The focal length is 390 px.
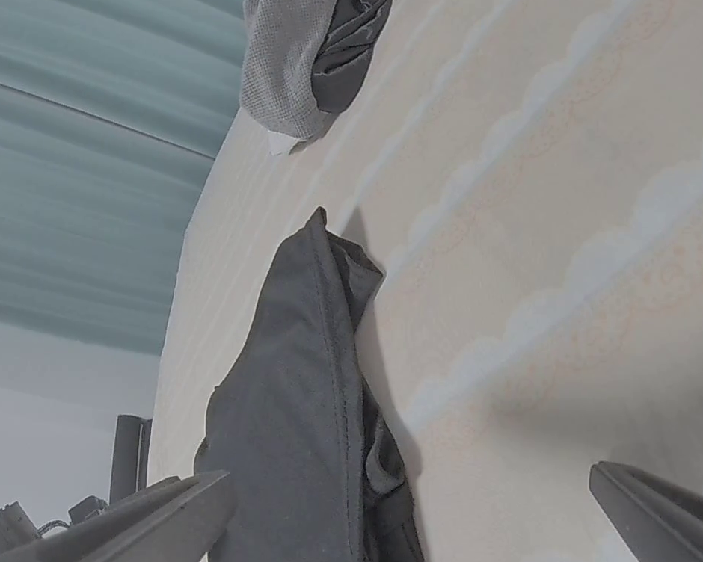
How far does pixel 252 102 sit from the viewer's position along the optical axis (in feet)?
1.112

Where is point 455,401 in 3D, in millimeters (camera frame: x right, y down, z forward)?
(39, 46, 140)

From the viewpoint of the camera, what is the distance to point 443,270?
16.5 centimetres

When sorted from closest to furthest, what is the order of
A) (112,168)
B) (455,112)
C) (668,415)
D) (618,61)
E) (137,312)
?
(668,415)
(618,61)
(455,112)
(112,168)
(137,312)

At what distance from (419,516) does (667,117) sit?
0.550 feet

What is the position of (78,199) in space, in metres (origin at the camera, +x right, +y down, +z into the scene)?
(-1.304, -0.381, 1.643)

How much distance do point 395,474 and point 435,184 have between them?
0.135 meters

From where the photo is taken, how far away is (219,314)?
0.557 metres

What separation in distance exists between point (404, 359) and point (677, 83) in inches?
5.94

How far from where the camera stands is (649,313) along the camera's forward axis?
0.085 metres

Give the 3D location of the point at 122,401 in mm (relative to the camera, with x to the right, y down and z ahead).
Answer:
(-1495, 765, 2292)

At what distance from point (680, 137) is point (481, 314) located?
0.091m

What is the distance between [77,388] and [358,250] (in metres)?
2.703

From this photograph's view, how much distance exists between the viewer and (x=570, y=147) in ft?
0.397

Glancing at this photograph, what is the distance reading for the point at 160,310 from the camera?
2268 mm

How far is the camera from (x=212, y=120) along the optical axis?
1.510m

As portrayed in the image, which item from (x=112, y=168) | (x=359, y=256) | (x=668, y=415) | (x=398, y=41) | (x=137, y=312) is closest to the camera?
(x=668, y=415)

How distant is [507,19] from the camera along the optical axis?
16.7cm

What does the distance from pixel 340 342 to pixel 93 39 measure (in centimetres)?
167.3

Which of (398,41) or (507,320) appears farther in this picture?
(398,41)

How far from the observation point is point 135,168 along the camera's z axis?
5.265ft

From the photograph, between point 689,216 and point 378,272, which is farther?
point 378,272

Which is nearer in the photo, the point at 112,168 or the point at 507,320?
the point at 507,320
